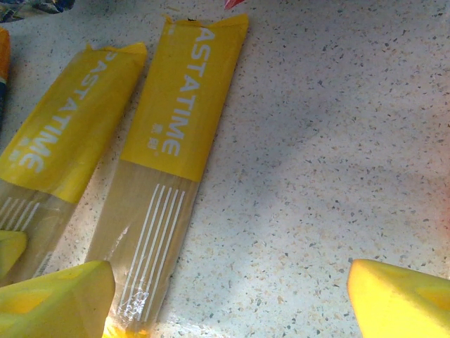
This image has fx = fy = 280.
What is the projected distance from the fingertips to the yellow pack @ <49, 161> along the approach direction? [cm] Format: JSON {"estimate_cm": 14.6}
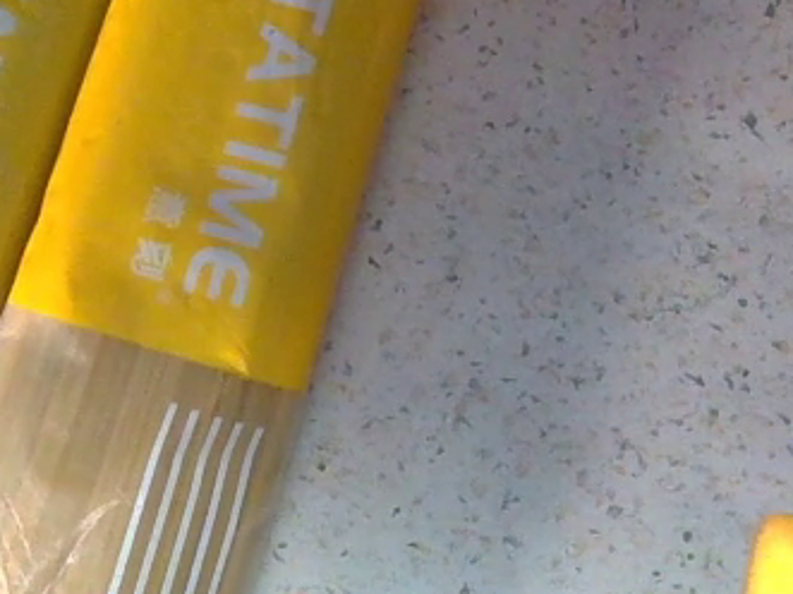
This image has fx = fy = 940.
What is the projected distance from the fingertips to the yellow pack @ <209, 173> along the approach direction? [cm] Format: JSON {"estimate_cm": 14.2}
